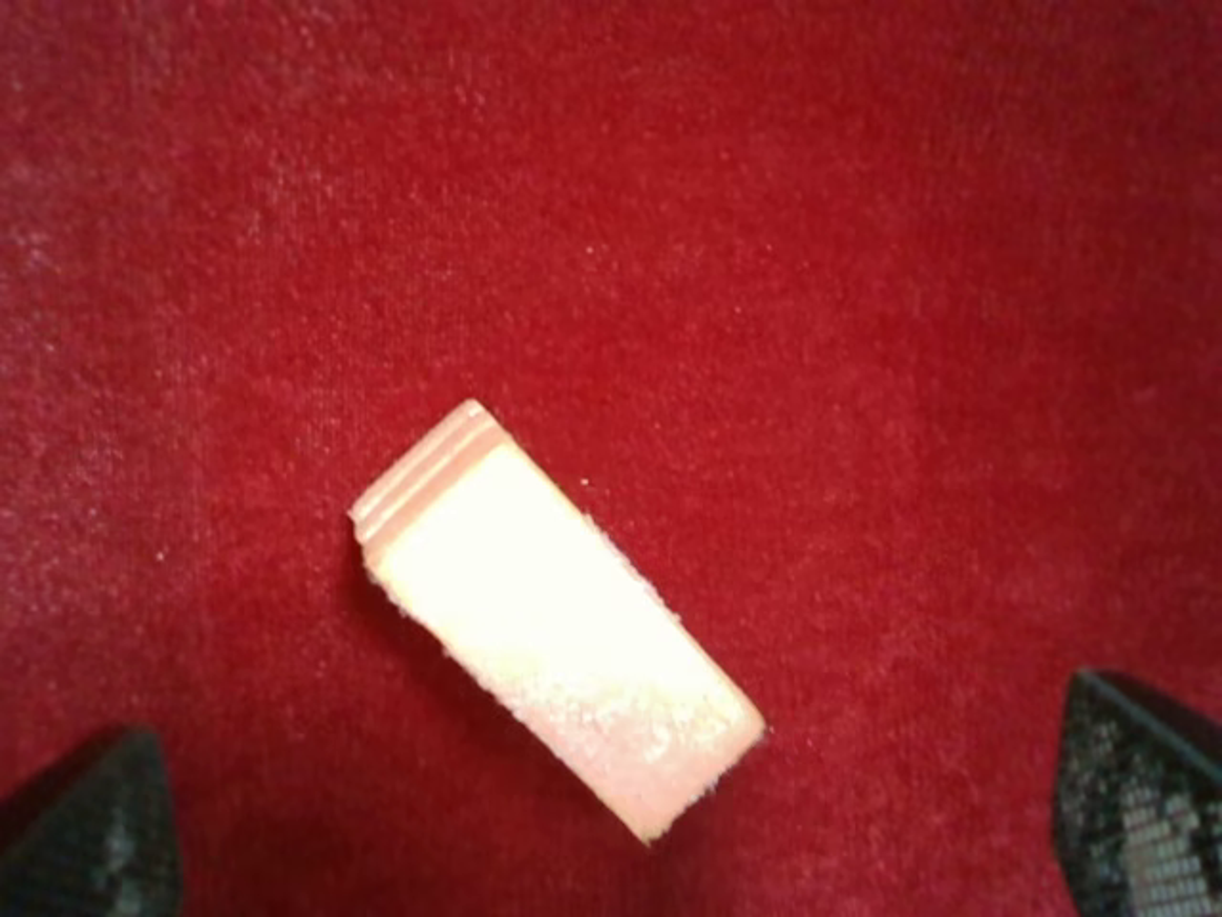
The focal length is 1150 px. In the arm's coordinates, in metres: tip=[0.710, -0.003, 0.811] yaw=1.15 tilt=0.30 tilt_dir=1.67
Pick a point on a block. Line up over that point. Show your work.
Block: pixel (478, 545)
Going straight down, the gripper lands at: (556, 607)
Gap right in the picture ≈ -0.011 m
Gap up in the picture ≈ 0.009 m
Picture right, in the arm's axes = (cos(yaw), sin(yaw)) = (cos(1.15), sin(1.15)) = (0.408, 0.913)
Picture up, in the arm's axes = (-sin(yaw), cos(yaw)) = (-0.913, 0.408)
Move = gap right × picture right + gap up × picture up = -0.011 × (0.408, 0.913) + 0.009 × (-0.913, 0.408) = (-0.013, -0.006) m
Goal = tip + move = (0.710, -0.003) + (-0.013, -0.006) = (0.697, -0.009) m
Length of the move = √((-0.013)² + (-0.006)²) = 0.014 m
Lined up before moving (within 0.02 m)? 0.014 < 0.02, so yes
